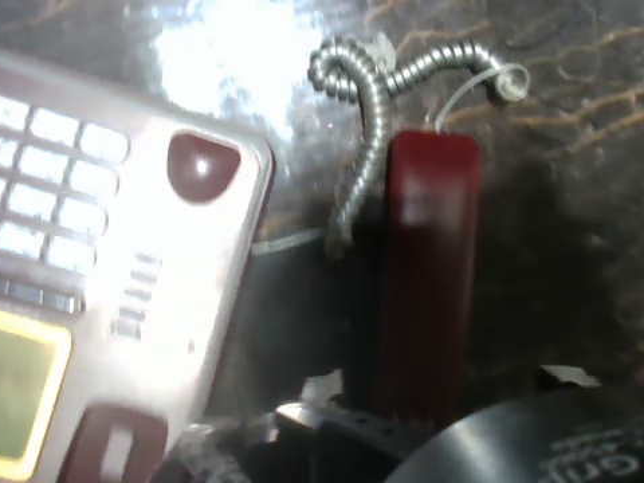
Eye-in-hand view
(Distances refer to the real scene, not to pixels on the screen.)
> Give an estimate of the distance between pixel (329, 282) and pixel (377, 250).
Looks like 3.3cm.
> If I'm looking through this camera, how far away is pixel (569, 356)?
I'd estimate 36.3cm.
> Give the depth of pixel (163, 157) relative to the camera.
About 30.1cm from the camera.
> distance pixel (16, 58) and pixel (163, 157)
That's roughly 8.2cm.
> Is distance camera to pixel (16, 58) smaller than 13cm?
No
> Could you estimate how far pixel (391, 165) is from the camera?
32.0cm, roughly.
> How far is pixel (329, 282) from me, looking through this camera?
I'd say 34.7cm.
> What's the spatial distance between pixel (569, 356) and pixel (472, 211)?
The distance is about 11.7cm.
